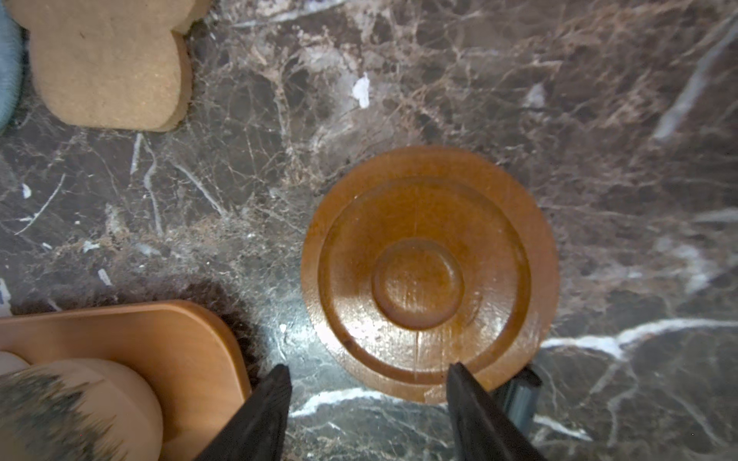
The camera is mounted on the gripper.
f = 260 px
1. Estimate how far from the lens the spot at (81, 85) is. (in meters) Answer in JSON.
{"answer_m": 0.130}
2. what depth is the spot at (630, 65) at
(in meters) Answer in JSON.
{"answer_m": 0.092}
3. Is it the case that the spot at (71, 222) lies farther from the camera than the spot at (63, 386)? Answer in JSON.
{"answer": true}
4. How far is the spot at (504, 68) from me, looking through this camera? (in meters) Answer in JSON.
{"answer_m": 0.098}
5. Judging from the image, how far is the spot at (81, 85) from the spot at (630, 65)? (in meters) Answer in JSON.
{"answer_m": 0.240}
